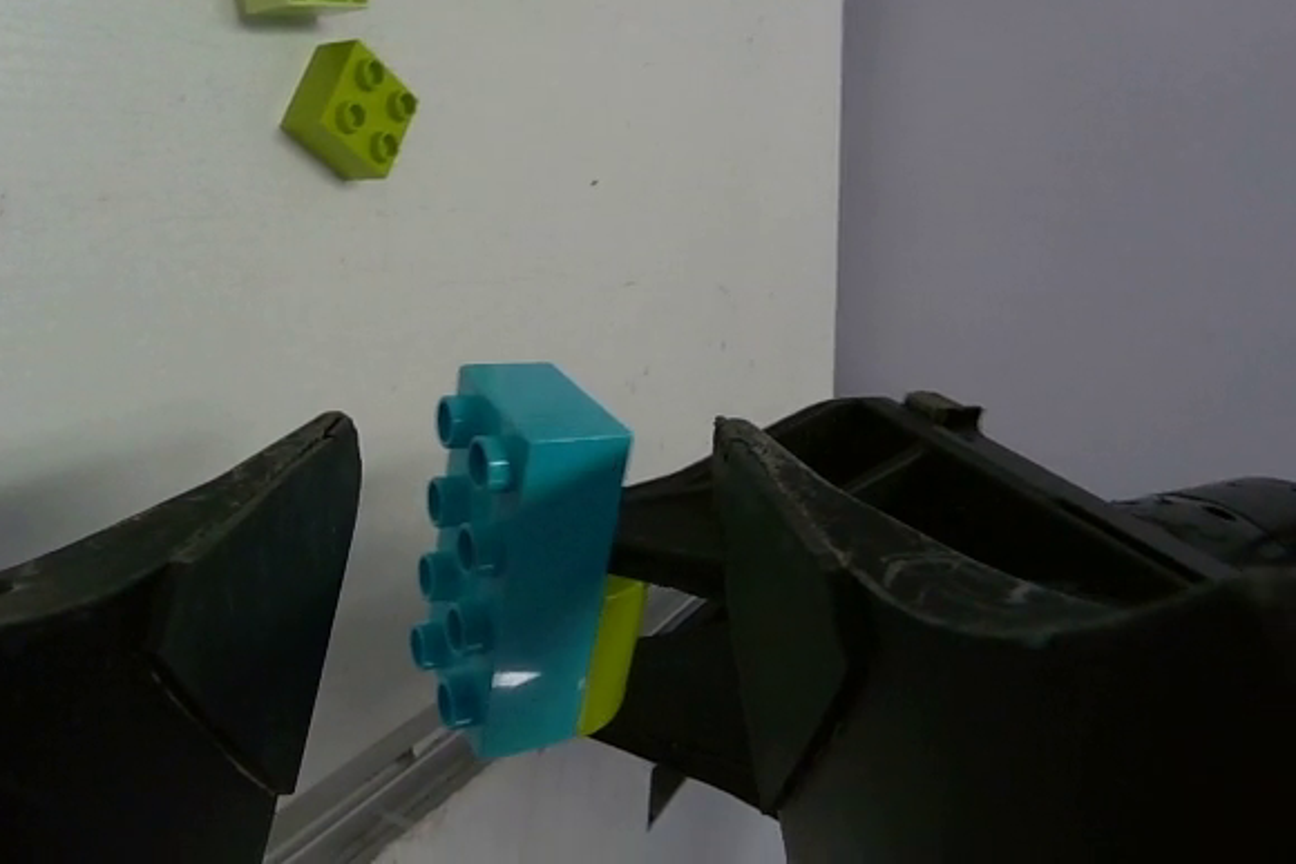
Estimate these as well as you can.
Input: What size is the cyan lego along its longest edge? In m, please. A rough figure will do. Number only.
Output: 0.07
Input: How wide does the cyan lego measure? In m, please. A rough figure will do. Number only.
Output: 0.03
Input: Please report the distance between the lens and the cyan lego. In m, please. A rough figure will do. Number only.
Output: 0.14
